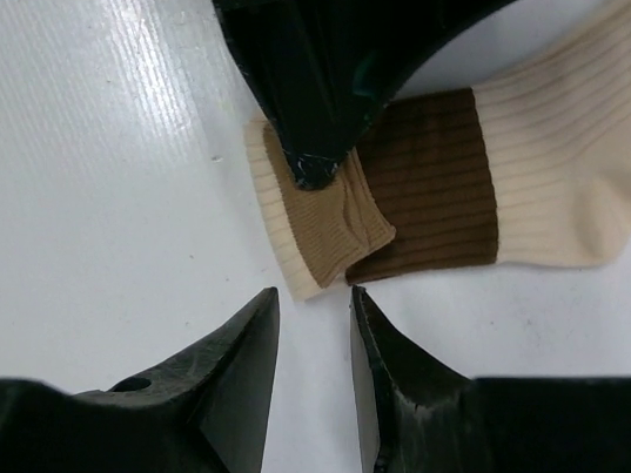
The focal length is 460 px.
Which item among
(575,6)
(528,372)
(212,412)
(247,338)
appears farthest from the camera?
(528,372)

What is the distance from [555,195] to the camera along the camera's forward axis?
7.91 inches

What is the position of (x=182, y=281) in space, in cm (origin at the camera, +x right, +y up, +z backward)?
(-6.1, -2.0, -21.2)

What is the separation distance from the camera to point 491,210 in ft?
0.653

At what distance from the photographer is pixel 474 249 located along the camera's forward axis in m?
0.199

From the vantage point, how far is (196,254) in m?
0.210

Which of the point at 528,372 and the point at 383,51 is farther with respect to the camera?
the point at 528,372

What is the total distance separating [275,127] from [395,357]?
104 millimetres

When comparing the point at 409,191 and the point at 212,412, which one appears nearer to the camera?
the point at 212,412

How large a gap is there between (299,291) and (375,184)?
58 mm

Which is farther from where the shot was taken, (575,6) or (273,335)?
(575,6)

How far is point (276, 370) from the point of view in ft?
0.713

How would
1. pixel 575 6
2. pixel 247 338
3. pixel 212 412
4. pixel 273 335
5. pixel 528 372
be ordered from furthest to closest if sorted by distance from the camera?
1. pixel 528 372
2. pixel 575 6
3. pixel 273 335
4. pixel 247 338
5. pixel 212 412

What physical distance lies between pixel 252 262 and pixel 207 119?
0.216ft

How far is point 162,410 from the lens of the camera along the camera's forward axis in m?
0.053

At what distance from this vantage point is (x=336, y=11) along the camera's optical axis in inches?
5.21

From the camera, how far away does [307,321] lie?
8.42 inches

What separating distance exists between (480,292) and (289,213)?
9.5cm

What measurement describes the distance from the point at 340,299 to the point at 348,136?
0.080 meters

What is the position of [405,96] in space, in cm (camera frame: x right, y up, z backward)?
(3.9, 6.0, -19.9)

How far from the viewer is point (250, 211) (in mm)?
207

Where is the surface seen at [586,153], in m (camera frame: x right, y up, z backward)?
(0.118, 0.036, -0.197)

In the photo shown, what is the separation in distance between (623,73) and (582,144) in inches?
1.40
